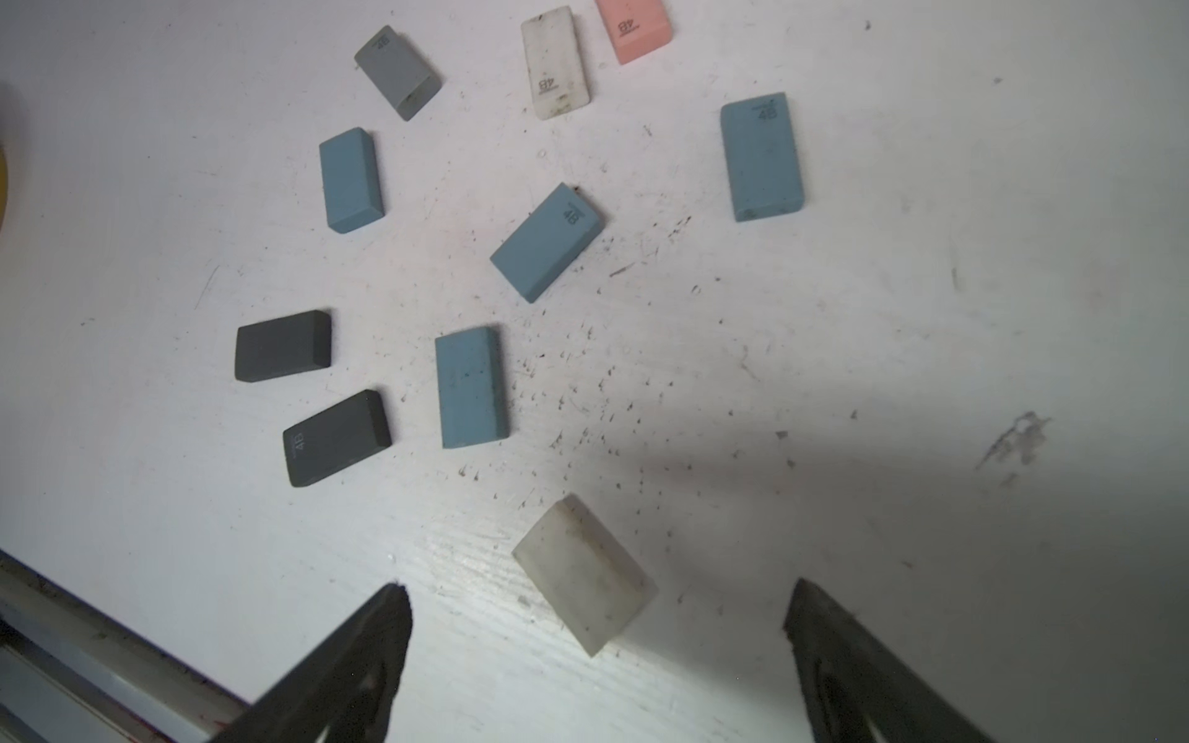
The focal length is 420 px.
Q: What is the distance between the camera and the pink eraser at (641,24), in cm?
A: 18.3 centimetres, roughly.
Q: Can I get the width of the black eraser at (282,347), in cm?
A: Approximately 2.6 centimetres.
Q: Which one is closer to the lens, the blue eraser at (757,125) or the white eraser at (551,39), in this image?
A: the blue eraser
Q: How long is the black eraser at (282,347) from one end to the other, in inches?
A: Around 1.9 inches long.
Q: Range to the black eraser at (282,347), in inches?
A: Around 7.6 inches.
